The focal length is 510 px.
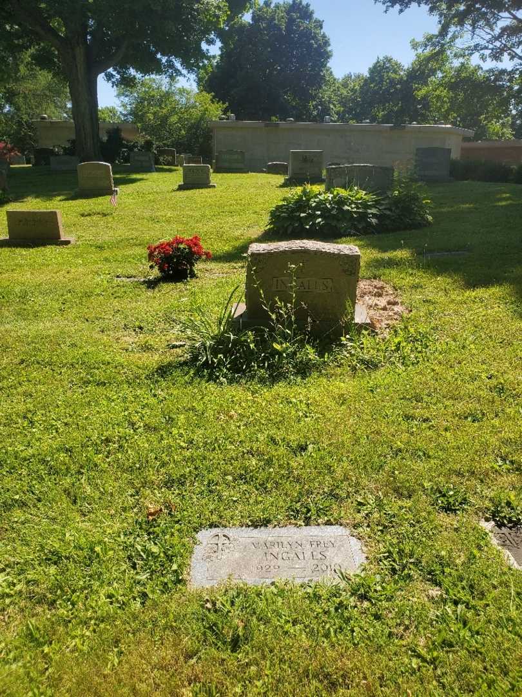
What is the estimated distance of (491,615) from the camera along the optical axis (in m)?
2.19

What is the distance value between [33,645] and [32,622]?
0.40ft

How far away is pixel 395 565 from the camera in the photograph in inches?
97.3

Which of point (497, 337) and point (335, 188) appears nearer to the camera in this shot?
point (497, 337)

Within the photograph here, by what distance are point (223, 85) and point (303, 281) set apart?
4830 centimetres

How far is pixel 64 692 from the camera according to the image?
195cm

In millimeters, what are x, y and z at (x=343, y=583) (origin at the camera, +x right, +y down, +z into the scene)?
(395, 1117, 2412)

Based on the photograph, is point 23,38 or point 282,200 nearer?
point 282,200

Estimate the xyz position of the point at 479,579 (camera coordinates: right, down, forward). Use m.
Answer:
(1.02, 1.08, 2.36)

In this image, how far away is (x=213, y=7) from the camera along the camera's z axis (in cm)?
2241

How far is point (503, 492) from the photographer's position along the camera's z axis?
2.93 metres

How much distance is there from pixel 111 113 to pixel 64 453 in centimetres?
7515

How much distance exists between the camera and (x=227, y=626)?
2186 mm

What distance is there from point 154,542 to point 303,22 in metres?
56.6

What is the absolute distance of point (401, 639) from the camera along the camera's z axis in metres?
2.12

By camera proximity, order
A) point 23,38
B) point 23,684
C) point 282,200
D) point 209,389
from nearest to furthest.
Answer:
point 23,684 < point 209,389 < point 282,200 < point 23,38

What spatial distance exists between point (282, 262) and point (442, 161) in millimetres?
18526

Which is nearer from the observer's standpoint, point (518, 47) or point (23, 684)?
point (23, 684)

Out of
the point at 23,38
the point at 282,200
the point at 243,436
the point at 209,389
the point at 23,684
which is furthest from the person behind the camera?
the point at 23,38

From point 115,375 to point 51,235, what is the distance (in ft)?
24.7

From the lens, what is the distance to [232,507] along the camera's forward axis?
2.92m

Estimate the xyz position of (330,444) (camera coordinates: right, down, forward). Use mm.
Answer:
(474, 659, 3459)

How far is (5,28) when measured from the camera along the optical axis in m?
22.5
